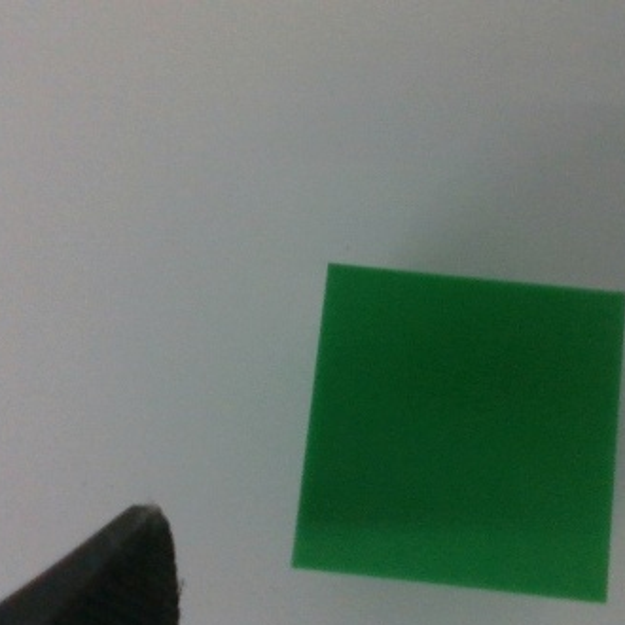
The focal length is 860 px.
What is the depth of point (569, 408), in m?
0.135
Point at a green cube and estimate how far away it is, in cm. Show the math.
Position in the image: (461, 453)
Opposite edges: (310, 413), (613, 447)
Span in the image = √((613 − 310)² + (447 − 413)²) = 305 px
True span ≈ 4.8 cm
Distance from the camera = focal length × true span ÷ span in the image = 860 × 4.8 ÷ 305 = 13.5 cm
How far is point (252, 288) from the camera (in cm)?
18.8
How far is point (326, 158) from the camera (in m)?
0.190
